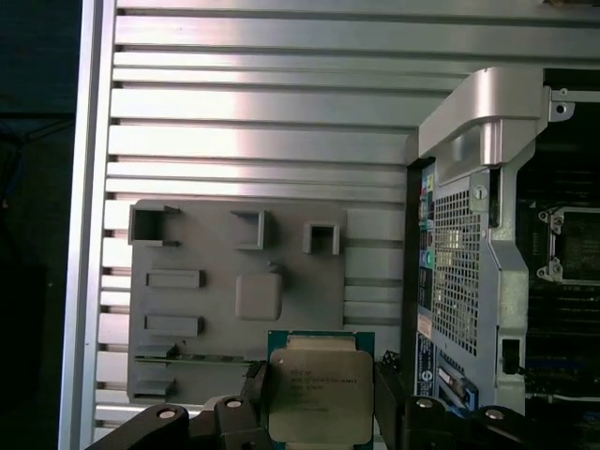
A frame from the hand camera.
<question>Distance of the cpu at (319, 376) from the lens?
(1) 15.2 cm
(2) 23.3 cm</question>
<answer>(1)</answer>
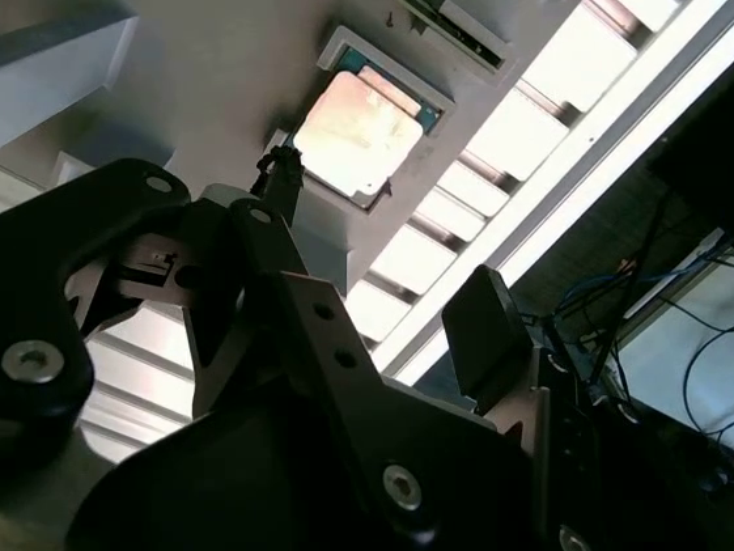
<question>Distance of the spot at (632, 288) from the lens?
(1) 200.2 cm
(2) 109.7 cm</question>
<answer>(2)</answer>
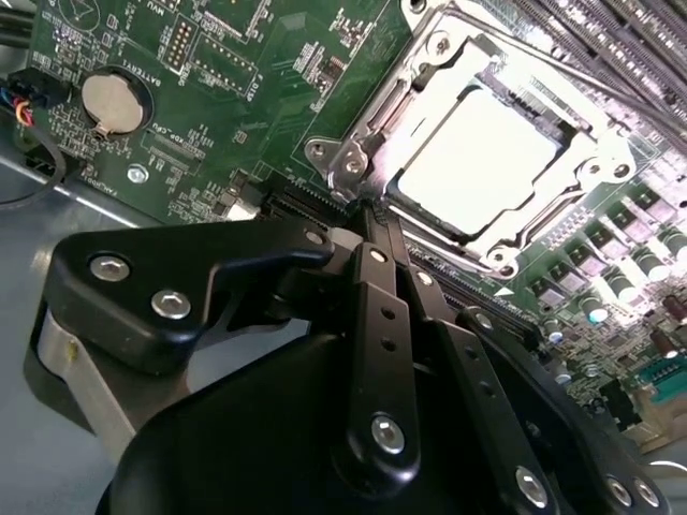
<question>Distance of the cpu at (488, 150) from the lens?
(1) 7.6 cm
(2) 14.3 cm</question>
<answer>(2)</answer>
